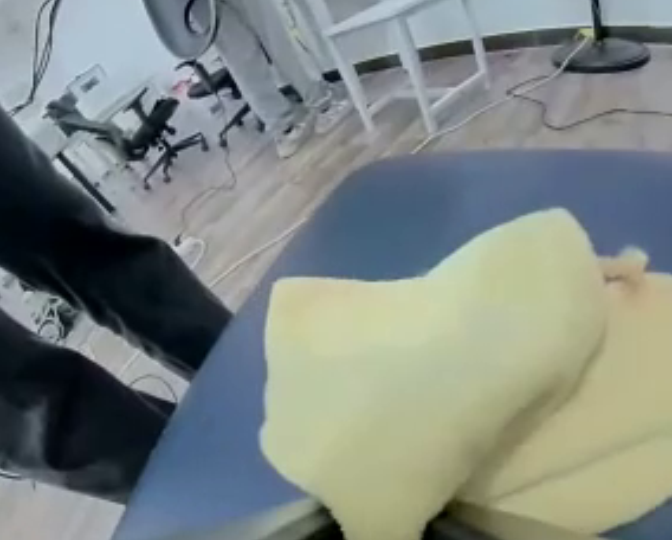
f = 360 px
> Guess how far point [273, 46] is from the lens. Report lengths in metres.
1.78
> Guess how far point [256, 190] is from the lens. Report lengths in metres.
1.57
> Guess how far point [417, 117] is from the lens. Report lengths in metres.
1.36
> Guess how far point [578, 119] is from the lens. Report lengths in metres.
0.92
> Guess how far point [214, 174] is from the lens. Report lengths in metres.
2.03
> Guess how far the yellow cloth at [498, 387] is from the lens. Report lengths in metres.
0.09
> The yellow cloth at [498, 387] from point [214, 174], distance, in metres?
2.16
